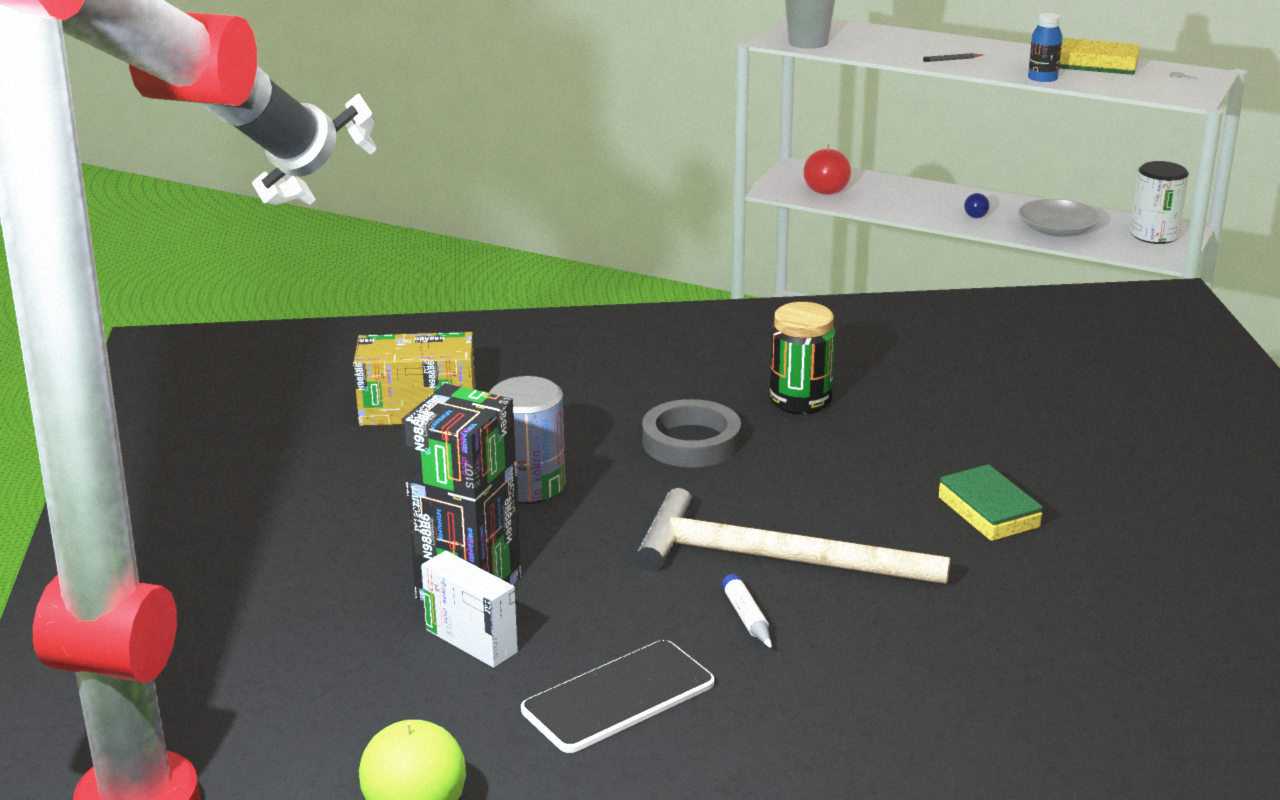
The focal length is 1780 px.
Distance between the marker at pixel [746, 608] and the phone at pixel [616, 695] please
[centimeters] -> 16 centimeters
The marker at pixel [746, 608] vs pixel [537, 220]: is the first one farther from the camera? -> no
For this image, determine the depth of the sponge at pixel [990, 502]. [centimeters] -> 174 centimeters
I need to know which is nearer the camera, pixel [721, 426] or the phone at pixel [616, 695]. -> the phone at pixel [616, 695]
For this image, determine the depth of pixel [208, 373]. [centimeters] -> 204 centimeters
